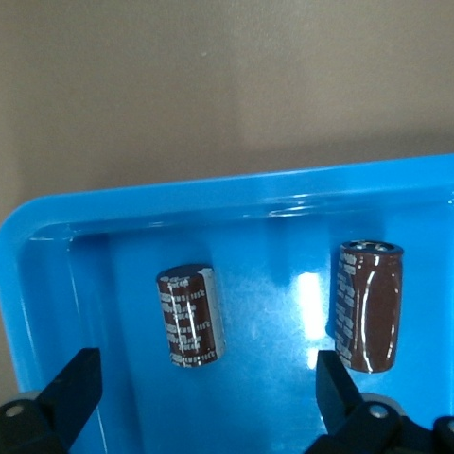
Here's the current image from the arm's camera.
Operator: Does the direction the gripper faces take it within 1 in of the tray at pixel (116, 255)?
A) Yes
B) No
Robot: B
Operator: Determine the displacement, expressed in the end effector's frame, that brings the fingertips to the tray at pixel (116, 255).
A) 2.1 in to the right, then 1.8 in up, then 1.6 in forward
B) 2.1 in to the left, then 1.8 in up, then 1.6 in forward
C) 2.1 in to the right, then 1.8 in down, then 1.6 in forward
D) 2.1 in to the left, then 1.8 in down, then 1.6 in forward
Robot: B
